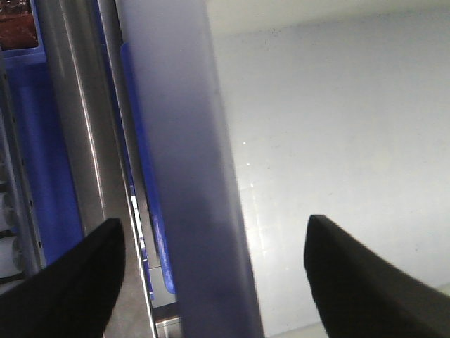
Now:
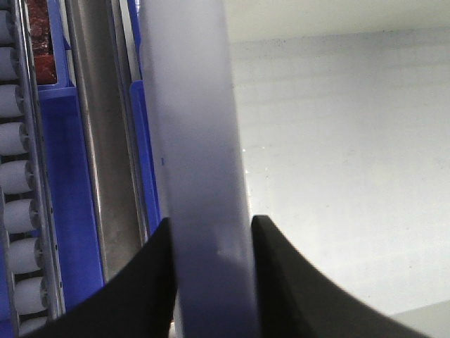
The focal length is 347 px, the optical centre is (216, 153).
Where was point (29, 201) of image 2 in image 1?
[0, 197]
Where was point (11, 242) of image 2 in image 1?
out of view
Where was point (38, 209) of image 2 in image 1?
[11, 206]
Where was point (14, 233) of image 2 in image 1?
out of view
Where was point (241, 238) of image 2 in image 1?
moved
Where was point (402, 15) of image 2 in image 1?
out of view
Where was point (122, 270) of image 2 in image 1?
on the gripper
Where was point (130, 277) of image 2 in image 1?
on the gripper
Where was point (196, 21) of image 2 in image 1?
out of view
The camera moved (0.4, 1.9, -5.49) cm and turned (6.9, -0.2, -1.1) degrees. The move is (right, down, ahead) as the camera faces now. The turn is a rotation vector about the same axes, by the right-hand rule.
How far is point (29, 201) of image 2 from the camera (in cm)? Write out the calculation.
Match in image 1: (0, 197)
Lens distortion: small
With the camera's turn undone = (0, 197) rotated by (-6.9, 0.2, 1.1) degrees = (-4, 236)
Parallax in y = 236 − 201 = 35 px
Pixels from centre = 236 − 153 = 83 px
Depth = (focal length × move down − pixels from centre × move ahead) ÷ parallax = (347 × 1.9 − 83 × (-5.49)) ÷ 35 = (659.3 − (-455.67)) ÷ 35 = 1114.97 ÷ 35 = 31.9 cm
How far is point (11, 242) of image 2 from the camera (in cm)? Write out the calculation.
Match in image 1: out of view, so can't triangulate
Estimated depth ≈ 31.2 cm
